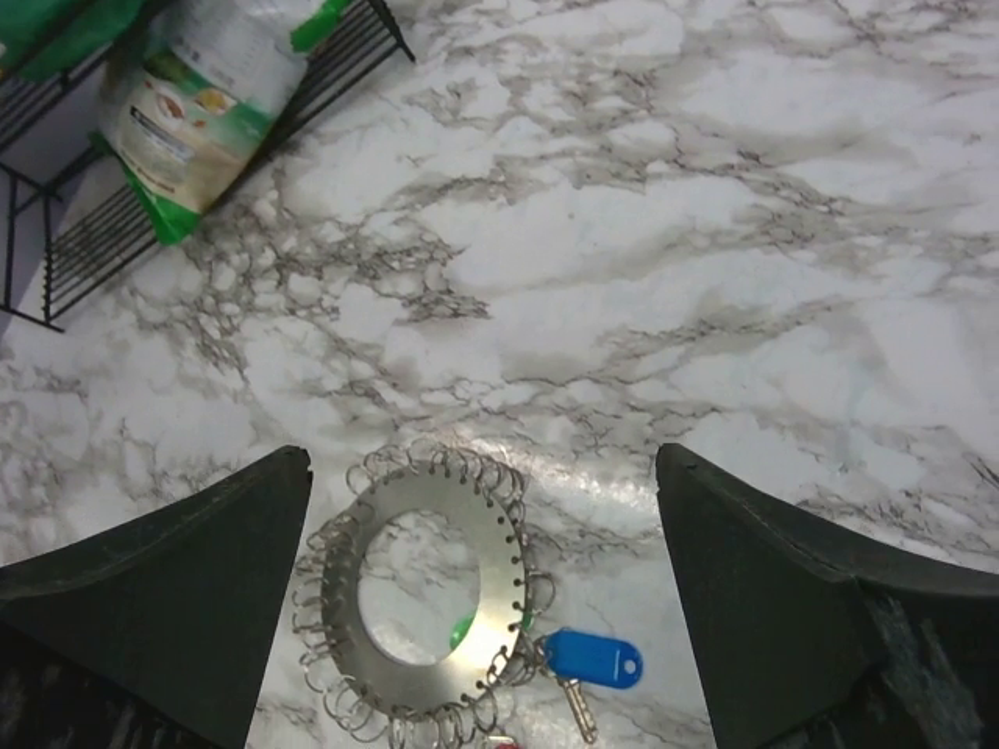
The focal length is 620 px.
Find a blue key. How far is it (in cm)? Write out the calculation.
Pixel: (595, 659)
Endpoints: (545, 650), (641, 668)
Span in pixels = √((641 − 545)² + (668 − 650)²) = 98 px
Physical span ≈ 4.8 cm
Depth = focal length × physical span ÷ span in pixels = 620 × 4.8 ÷ 98 = 30.4 cm
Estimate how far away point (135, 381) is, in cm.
51.8
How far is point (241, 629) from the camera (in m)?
0.110
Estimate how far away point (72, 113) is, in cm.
63.2
